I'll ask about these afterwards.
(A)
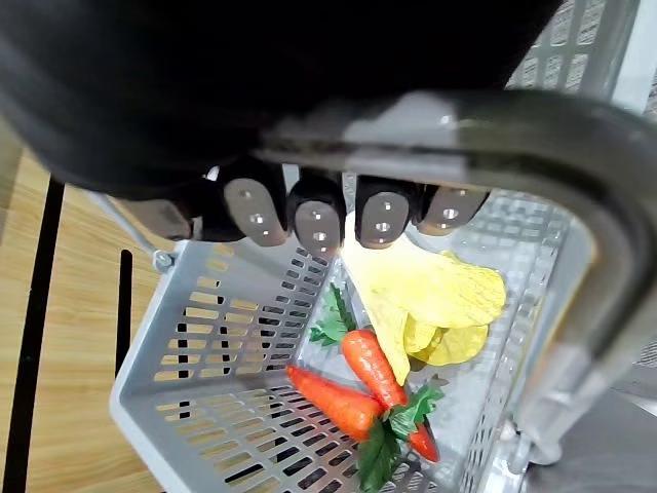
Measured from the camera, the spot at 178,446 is 22.6 centimeters away.
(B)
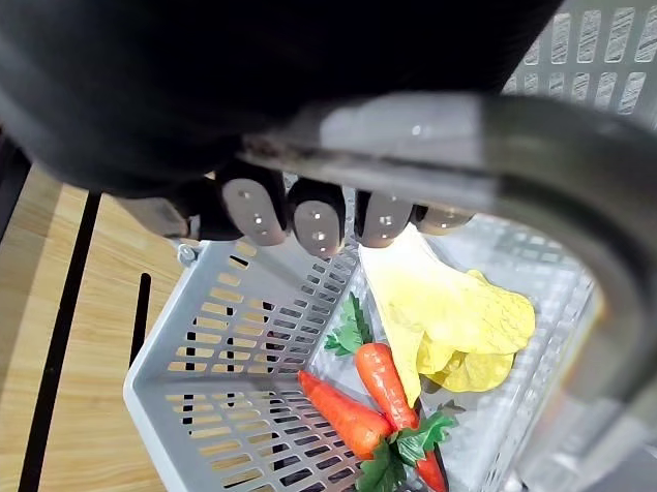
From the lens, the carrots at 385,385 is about 30.0 centimeters away.
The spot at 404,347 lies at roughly 28.4 centimeters from the camera.
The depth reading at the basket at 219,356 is 30.3 centimeters.
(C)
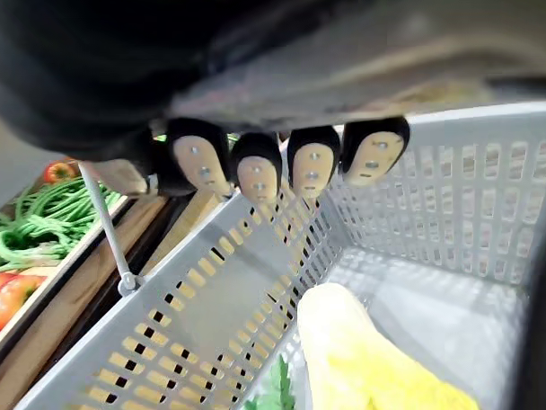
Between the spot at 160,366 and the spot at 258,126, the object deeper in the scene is the spot at 160,366.
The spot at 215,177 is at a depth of 8.9 centimeters.
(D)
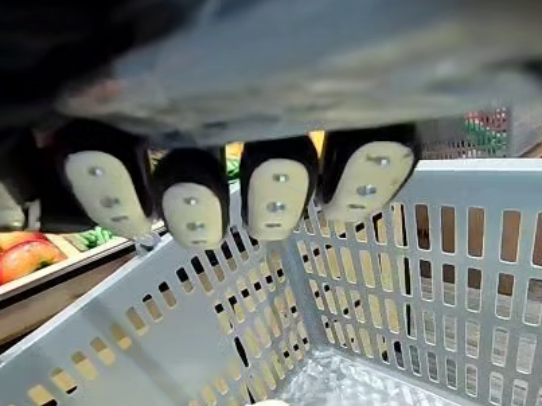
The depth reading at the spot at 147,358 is 24.6 centimeters.
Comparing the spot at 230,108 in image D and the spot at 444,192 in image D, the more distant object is the spot at 444,192 in image D.
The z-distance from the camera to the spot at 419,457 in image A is 30.2 centimeters.
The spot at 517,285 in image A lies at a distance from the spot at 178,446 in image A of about 31.4 centimeters.
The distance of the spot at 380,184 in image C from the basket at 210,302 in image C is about 18.3 centimeters.
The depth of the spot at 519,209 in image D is 22.5 centimeters.
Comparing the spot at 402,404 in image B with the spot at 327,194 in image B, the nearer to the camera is the spot at 327,194 in image B.
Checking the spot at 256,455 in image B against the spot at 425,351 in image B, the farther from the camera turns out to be the spot at 425,351 in image B.
